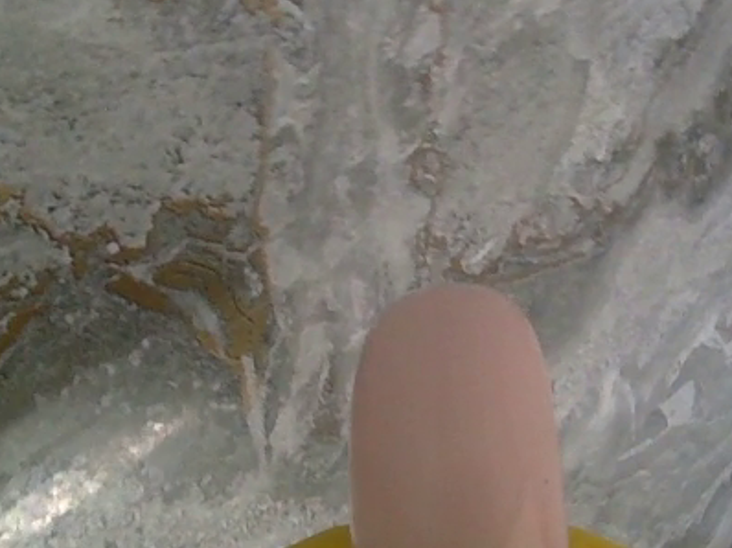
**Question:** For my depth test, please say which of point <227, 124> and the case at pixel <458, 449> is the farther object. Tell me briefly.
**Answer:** Looking at point <227, 124> and the case at pixel <458, 449>, the one further back is point <227, 124>.

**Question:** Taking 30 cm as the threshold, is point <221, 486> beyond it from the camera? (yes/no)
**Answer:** no

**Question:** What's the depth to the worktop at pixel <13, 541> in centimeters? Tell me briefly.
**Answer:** The distance from the camera to the worktop at pixel <13, 541> is 10.8 cm.

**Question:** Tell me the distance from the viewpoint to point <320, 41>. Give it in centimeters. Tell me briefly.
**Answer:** The range from the camera to point <320, 41> is 12.3 cm.

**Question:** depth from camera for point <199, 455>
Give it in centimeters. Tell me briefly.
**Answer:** From the lens, point <199, 455> is about 12.6 cm away.

